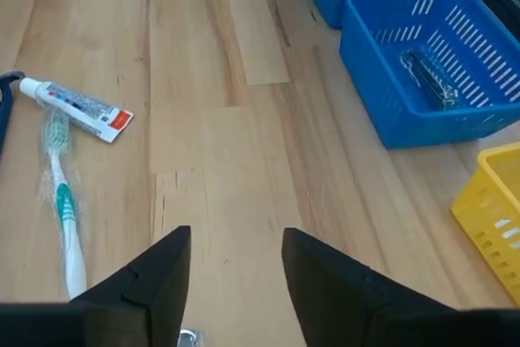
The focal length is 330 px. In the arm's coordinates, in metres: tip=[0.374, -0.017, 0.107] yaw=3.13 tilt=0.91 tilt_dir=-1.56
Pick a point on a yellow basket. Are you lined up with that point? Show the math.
Yellow basket: pixel (495, 204)
Going straight down, the gripper lands at: (232, 310)
Error right in the picture: about 0.161 m
Error up in the picture: about 0.053 m
Picture right, in the arm's axes = (cos(yaw), sin(yaw)) = (cos(3.13), sin(3.13)) = (-1.000, 0.012)
Picture up, in the arm's axes = (-sin(yaw), cos(yaw)) = (-0.012, -1.000)
Move = error right * picture right + error up * picture up = 0.161 * (-1.000, 0.012) + 0.053 * (-0.012, -1.000) = (-0.162, -0.051) m
New position = tip + move = (0.374, -0.017) + (-0.162, -0.051) = (0.212, -0.068) m
Length of the move = sqrt((-0.162)^2 + (-0.051)^2) = 0.170 m
Lined up (within 0.02 m)? 0.170 >= 0.02, so no
